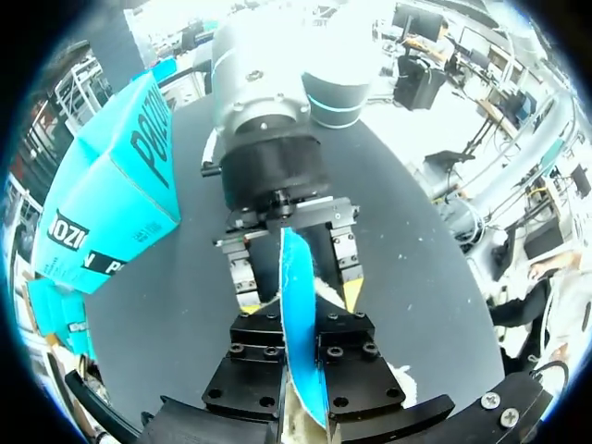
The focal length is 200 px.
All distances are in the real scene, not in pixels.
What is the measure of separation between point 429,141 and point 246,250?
1.911 metres

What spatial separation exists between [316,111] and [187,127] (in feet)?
0.967

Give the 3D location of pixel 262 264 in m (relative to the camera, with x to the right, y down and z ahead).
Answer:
(-0.045, 0.043, 0.220)

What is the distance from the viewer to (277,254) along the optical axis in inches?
8.84

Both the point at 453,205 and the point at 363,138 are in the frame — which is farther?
the point at 453,205

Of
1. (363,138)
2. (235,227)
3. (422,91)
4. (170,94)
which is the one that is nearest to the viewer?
(235,227)

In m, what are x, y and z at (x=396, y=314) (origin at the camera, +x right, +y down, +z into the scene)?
(0.110, 0.101, 0.192)

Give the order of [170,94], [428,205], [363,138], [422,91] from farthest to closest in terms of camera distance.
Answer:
[422,91], [170,94], [363,138], [428,205]

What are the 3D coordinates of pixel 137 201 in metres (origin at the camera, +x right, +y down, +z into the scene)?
(-0.185, -0.029, 0.162)

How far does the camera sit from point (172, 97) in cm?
85.3

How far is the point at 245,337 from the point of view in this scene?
74 millimetres

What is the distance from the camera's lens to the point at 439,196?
2.663 ft

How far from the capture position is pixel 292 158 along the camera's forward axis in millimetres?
122

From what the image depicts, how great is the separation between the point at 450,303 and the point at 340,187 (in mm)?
225

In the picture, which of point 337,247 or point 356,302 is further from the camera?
point 356,302

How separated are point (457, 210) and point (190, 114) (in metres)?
1.135

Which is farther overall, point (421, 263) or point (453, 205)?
point (453, 205)

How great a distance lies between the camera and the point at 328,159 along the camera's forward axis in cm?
28.4

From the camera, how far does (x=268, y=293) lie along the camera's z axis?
8.13 inches

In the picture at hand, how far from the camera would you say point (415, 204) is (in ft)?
0.821

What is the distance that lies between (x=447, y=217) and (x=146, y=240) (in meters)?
1.146

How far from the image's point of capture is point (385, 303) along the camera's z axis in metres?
0.198

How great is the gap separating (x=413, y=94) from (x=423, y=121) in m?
0.302
